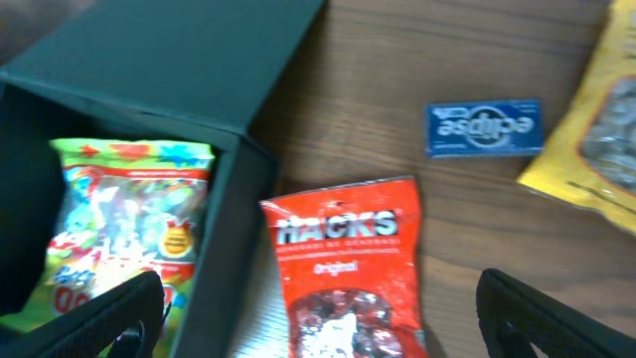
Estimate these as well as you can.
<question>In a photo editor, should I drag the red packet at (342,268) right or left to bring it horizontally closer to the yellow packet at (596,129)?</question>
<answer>Right</answer>
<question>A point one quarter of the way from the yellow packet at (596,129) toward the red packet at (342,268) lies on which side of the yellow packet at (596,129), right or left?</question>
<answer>Left</answer>
